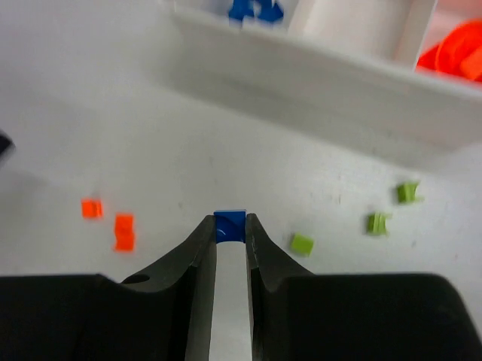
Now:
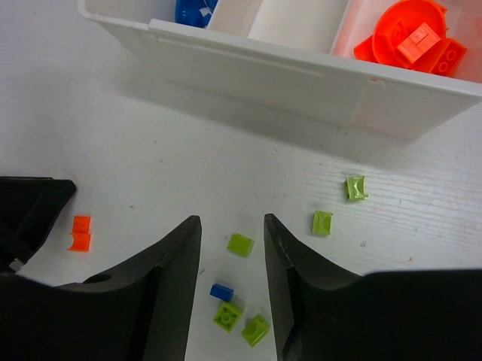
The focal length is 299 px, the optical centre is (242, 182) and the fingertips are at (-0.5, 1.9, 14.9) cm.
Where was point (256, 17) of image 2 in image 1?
[309, 16]
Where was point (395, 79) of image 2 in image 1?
out of view
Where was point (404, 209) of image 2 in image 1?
[450, 212]
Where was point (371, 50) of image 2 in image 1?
[434, 62]
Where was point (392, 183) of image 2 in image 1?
[440, 187]
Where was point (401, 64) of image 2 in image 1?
[461, 78]
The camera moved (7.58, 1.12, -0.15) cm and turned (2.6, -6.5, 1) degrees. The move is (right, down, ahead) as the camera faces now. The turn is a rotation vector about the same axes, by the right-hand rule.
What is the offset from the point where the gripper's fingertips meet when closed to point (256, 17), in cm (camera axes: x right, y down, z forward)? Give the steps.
Same point in image 1: (309, 16)
Lens distortion: small
Corrected for the turn = (309, 16) rotated by (-2.6, 6.5, -1) degrees = (341, 27)
Disparity in x = 341 - 256 = 85 px
Pixels from centre = 341 - 242 = 99 px
Depth = (focal length × move right - pixels from centre × move ahead) / disparity = (299 × 7.58 - 99 × (-0.15)) / 85 = (2266.42 - (-14.85)) / 85 = 2281.27 / 85 = 26.8 cm
Right of the camera ≈ 1.3 cm
Down from the camera ≈ -15.0 cm
Offset = (right, down, depth) - fingertips = (1.3, -15.0, 26.8) - (-0.5, 1.9, 14.9) = (1.8, -16.9, 11.9) cm
Between the fingers? no
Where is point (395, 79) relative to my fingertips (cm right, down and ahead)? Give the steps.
Same point in image 1: out of view, so can't triangulate
Depth by eye ≈ 14.3 cm
Right of the camera = (x - centre x) × depth / focal length = (395 - 242) × 14.3 / 299 = 7.3 cm
Down from the camera = (y - centre y) × depth / focal length = (79 - 182) × 14.3 / 299 = -4.9 cm
Offset = (right, down, depth) - fingertips = (7.3, -4.9, 14.3) - (-0.5, 1.9, 14.9) = (7.8, -6.8, -0.6) cm
Between the fingers? no
